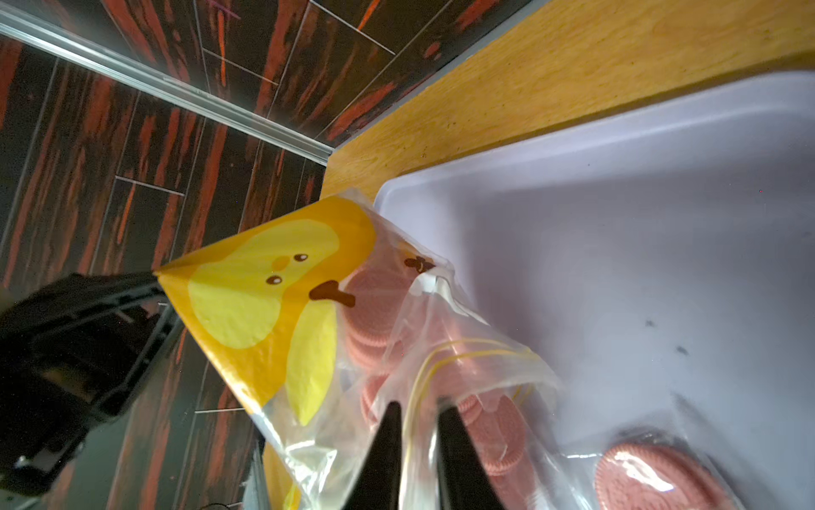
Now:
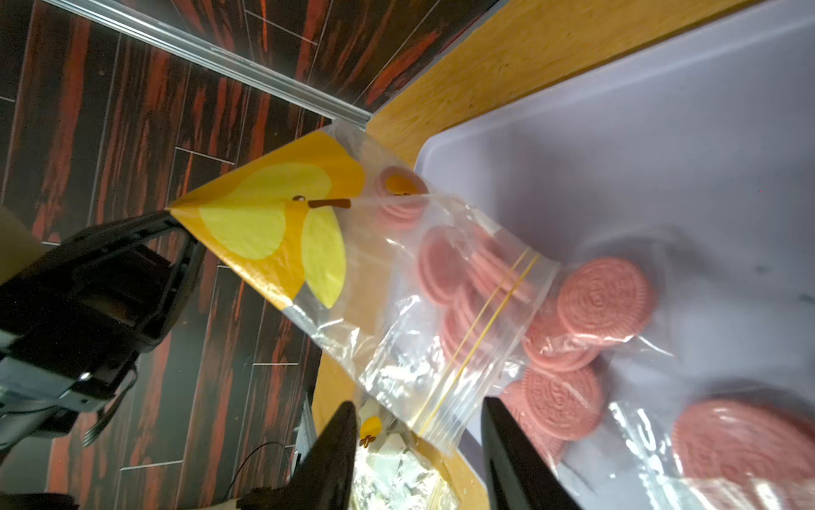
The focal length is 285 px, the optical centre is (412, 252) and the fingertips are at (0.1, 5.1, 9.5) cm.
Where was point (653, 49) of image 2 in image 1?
[565, 132]
